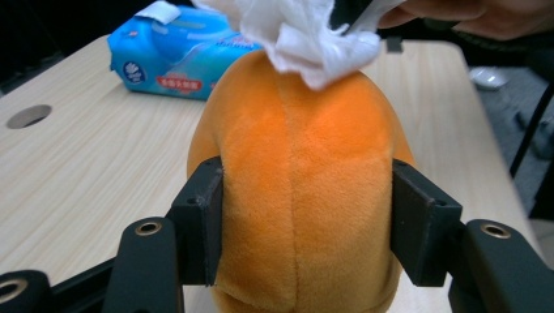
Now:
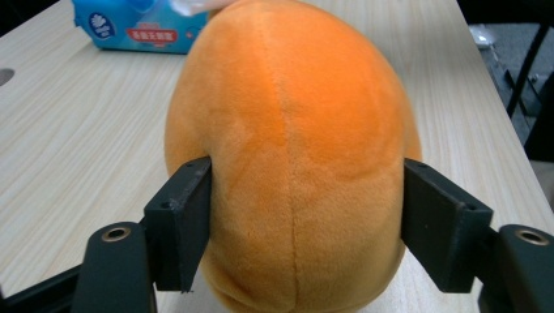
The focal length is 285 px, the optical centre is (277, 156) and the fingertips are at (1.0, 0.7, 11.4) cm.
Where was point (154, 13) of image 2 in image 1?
[183, 66]
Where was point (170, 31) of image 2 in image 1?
[196, 82]
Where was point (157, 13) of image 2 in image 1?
[185, 66]
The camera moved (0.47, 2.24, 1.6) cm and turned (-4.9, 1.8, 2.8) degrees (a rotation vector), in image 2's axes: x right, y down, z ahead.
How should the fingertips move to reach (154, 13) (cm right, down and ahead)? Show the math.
Same point in image 1: (183, 66)
Lens distortion: small
Without the rotation = (183, 66) rotated by (4.9, -1.8, -2.8) degrees = (165, 42)
Parallax in y = 42 - 13 = 29 px
Pixels from centre = 42 - 156 = -114 px
Depth = (focal length * move down - pixels from centre * move ahead) / parallax = (285 * 2.24 - (-114) * 1.6) / 29 = (638.4 - (-182.4)) / 29 = 820.8 / 29 = 28.3 cm
Right of the camera ≈ -12.3 cm
Down from the camera ≈ -14.4 cm
Offset = (right, down, depth) - fingertips = (-12.3, -14.4, 28.3) - (1.0, 0.7, 11.4) = (-13.3, -15.1, 16.9) cm
Would the fingertips close on that exact spot? no
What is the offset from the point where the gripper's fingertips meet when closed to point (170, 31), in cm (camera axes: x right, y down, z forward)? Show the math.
Same point in image 1: (196, 82)
Lens distortion: small
Without the rotation = (196, 82) rotated by (4.9, -1.8, -2.8) degrees = (180, 59)
Parallax in y = 59 - 31 = 28 px
Pixels from centre = 59 - 156 = -97 px
Depth = (focal length * move down - pixels from centre * move ahead) / parallax = (285 * 2.24 - (-97) * 1.6) / 28 = (638.4 - (-155.2)) / 28 = 793.6 / 28 = 28.3 cm
Right of the camera ≈ -10.7 cm
Down from the camera ≈ -12.6 cm
Offset = (right, down, depth) - fingertips = (-10.7, -12.6, 28.3) - (1.0, 0.7, 11.4) = (-11.7, -13.3, 16.9) cm
Would the fingertips close on that exact spot? no
